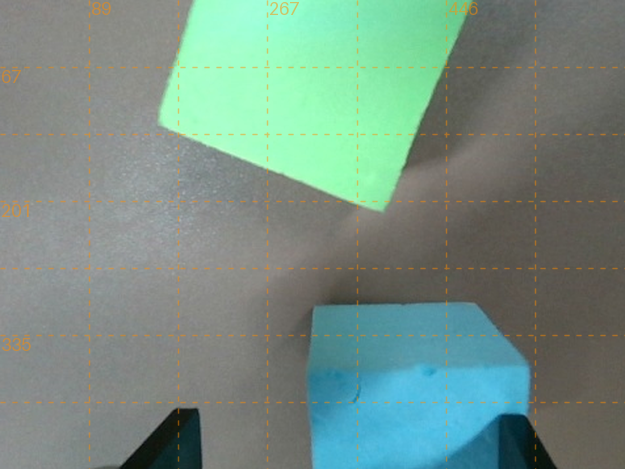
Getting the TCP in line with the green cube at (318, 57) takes 4 millimeters left and 110 millimeters up.
